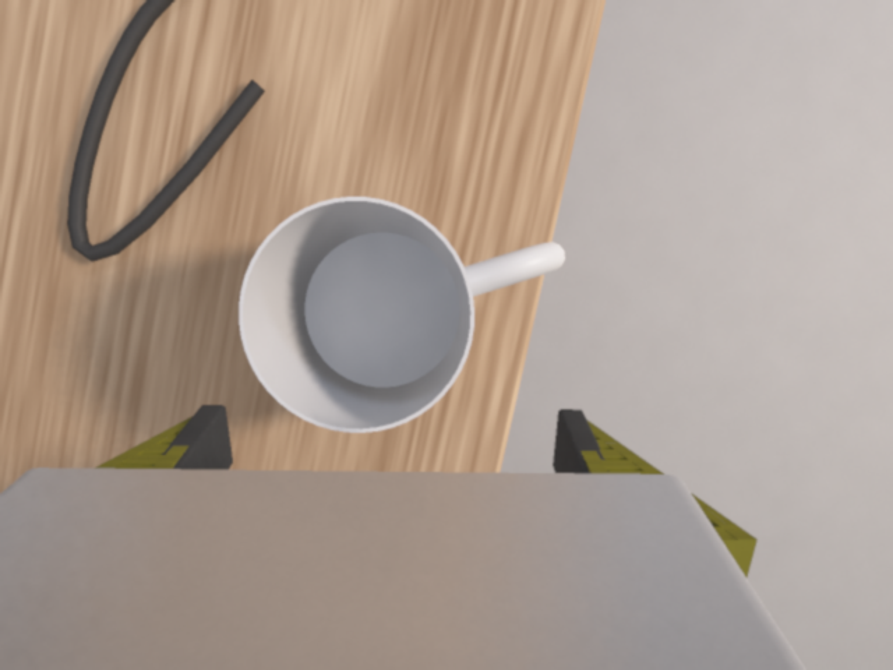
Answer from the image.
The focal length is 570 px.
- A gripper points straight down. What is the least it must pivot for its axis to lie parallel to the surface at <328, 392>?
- 2 deg
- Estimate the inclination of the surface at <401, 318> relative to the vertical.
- 90 deg
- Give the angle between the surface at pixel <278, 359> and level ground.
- 89 deg
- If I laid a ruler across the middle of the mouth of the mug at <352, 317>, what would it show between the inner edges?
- 6.9 cm
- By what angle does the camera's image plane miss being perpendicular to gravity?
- 4 deg
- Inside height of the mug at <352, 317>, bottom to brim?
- 6.4 cm
